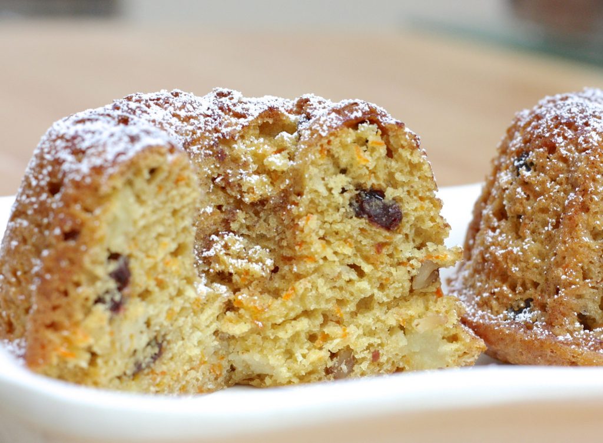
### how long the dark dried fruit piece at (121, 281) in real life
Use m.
0.010 m.

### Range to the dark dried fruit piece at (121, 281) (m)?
0.222 m.

